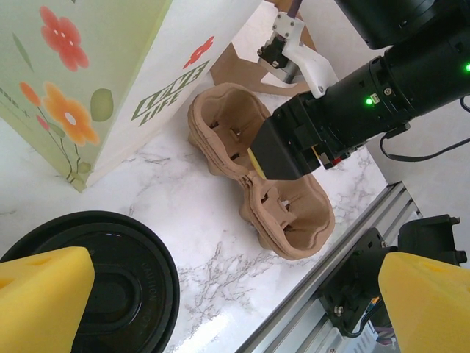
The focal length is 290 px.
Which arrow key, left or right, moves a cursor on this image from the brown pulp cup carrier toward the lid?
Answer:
Left.
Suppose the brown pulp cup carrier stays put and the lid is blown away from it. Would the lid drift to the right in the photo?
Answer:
No.
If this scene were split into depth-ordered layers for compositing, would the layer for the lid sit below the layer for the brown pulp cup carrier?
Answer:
No.
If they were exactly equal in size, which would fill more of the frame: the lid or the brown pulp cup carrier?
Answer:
The lid.
